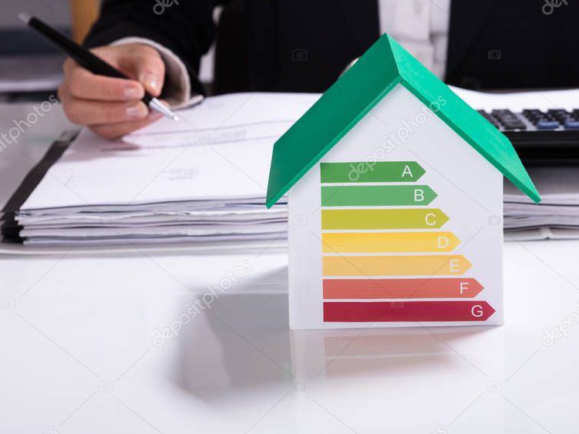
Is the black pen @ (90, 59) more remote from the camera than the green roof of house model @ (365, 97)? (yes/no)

yes

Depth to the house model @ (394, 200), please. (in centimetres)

It's 66.4 centimetres away.

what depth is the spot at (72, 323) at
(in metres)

That's 0.685 metres.

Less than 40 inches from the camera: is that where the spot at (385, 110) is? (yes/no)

yes

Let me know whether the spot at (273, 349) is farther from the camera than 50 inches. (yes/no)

no

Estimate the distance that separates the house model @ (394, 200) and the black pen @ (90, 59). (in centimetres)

I get 34.9 centimetres.

